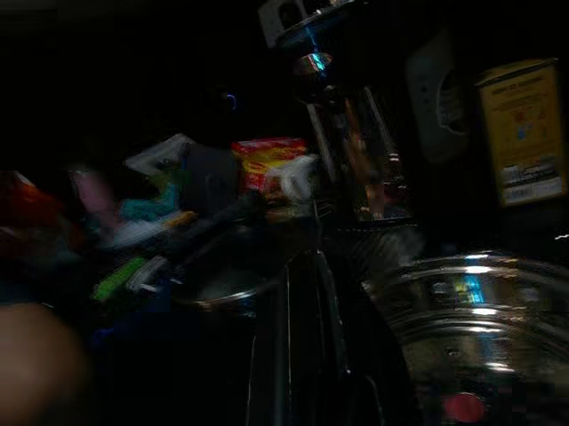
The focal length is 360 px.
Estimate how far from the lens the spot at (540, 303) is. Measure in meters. 0.208
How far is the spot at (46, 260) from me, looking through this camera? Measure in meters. 0.819
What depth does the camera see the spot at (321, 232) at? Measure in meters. 0.439
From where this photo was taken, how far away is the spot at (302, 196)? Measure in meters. 0.629
